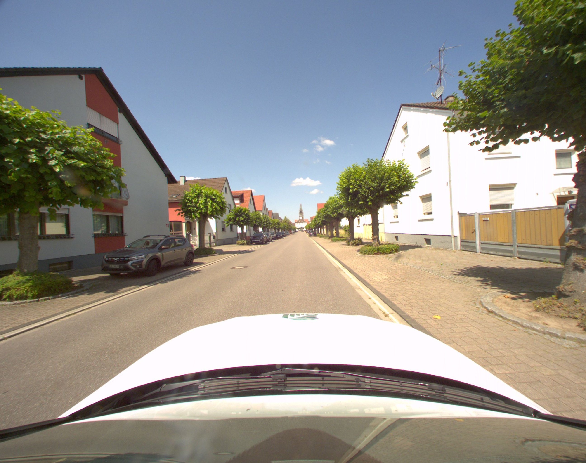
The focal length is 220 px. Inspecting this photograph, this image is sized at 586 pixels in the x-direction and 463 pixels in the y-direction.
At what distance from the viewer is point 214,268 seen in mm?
10013

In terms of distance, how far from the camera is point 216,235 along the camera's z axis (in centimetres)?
2722

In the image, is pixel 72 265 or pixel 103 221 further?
pixel 103 221

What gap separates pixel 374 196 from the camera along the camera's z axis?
420 inches

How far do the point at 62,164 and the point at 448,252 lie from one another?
13.9 metres

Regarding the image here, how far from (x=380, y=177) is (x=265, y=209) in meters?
55.0

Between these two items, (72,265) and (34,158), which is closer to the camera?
(34,158)

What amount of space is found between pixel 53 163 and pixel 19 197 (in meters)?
1.42

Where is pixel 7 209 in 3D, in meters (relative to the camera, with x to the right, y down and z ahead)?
(-7.60, -0.55, 5.75)

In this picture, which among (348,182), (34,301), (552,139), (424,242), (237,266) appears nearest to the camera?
(552,139)

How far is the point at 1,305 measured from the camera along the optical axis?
5143 mm

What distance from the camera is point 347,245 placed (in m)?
18.5

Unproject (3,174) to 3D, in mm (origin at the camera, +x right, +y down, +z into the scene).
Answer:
(-6972, -1315, 5212)

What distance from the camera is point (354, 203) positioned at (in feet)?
39.2

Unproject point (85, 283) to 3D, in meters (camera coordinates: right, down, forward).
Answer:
(-6.71, 1.66, 6.95)

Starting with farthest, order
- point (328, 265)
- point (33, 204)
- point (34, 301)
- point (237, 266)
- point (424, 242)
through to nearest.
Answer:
point (424, 242) → point (237, 266) → point (328, 265) → point (33, 204) → point (34, 301)

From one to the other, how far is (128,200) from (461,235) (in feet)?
61.1

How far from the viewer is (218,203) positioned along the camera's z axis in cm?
1582

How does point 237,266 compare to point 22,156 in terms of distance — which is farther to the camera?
point 237,266

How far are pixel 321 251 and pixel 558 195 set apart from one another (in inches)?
489

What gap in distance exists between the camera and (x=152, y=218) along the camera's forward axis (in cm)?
1579

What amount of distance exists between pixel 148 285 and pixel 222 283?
8.61ft

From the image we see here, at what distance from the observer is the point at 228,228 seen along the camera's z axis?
31767 mm
